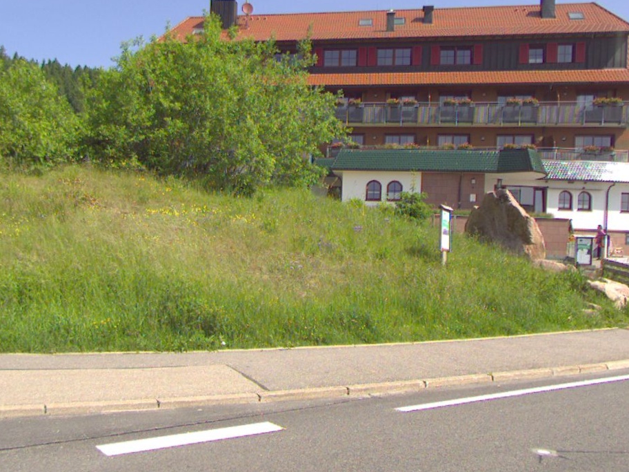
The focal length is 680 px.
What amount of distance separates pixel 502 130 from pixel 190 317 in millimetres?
43547

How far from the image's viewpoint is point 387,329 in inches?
401

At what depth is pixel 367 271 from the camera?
1372cm

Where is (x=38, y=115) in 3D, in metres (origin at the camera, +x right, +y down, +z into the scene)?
(-6.97, -2.93, 16.41)

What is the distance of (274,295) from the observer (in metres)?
10.8

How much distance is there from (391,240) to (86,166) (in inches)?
321

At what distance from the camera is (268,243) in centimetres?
1414

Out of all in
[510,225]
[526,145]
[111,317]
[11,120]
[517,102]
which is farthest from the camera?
[517,102]

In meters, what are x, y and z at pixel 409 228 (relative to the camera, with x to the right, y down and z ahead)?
(2.32, -0.18, 17.49)

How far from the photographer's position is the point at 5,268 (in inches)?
370

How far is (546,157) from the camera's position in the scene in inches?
1817

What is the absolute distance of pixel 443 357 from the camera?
849cm

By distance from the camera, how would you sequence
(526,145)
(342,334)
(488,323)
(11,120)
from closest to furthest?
(342,334) < (488,323) < (11,120) < (526,145)

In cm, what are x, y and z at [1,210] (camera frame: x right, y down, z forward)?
(-630, -49, 1297)

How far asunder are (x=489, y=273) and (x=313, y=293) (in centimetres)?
477

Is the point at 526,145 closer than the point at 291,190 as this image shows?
No

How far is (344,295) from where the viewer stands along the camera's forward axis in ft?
38.6

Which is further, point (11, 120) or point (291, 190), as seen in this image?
point (291, 190)

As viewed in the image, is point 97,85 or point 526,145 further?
point 526,145

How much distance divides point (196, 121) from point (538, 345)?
475 inches

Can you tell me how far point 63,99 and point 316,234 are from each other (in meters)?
9.43

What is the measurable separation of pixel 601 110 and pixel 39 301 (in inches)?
2069

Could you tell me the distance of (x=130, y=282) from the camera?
384 inches
